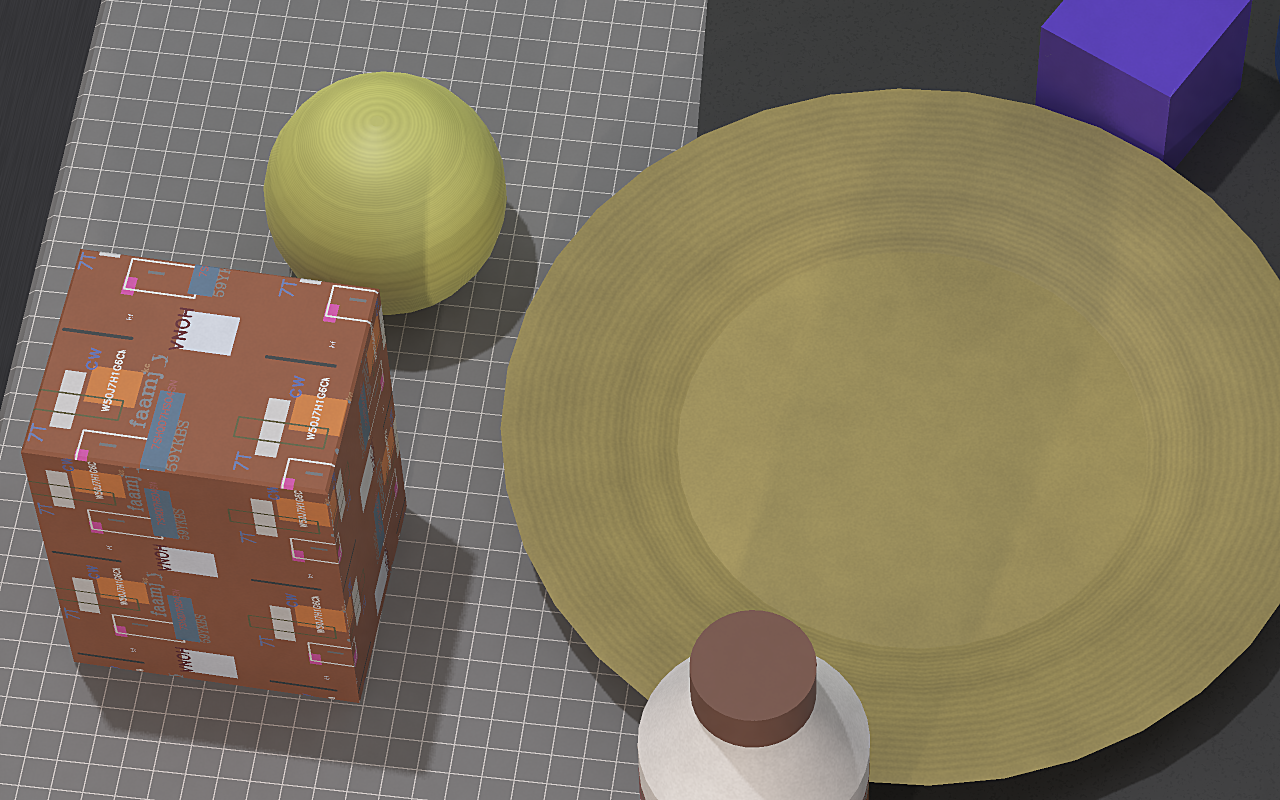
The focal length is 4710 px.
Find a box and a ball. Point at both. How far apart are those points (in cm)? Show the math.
Box: at (218, 473), depth ~ 116.2 cm
Ball: at (386, 189), depth ~ 126.3 cm
Gap in the image plane ~ 8.3 cm
Depth gap = 126.3 - 116.2 = 10.1 cm
Straight-line distance = sqrt(gap in the image plane**2 + depth gap**2) = sqrt(8.3**2 + 10.1**2) = 13.1 cm
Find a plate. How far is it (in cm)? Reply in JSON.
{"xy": [913, 422], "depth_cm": 128.4}
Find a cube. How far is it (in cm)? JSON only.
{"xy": [1144, 67], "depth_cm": 129.9}
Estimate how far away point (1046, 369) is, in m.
1.292
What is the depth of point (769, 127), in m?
1.324
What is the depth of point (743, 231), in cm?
131.2
